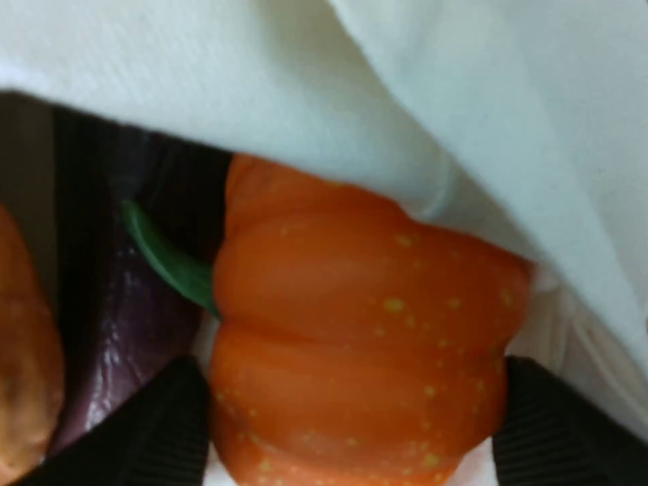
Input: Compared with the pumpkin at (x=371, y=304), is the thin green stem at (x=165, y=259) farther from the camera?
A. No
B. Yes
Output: B.
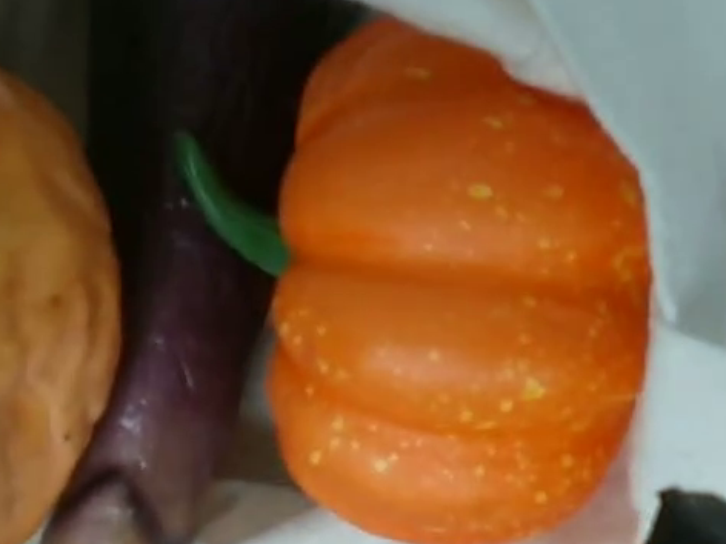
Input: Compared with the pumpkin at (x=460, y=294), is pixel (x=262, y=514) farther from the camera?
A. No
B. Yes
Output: B.
